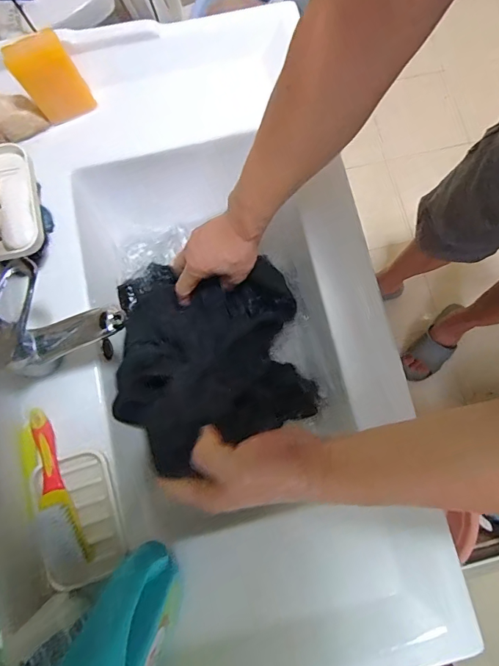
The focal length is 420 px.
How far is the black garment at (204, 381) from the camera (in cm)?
54.2
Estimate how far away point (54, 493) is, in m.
0.43
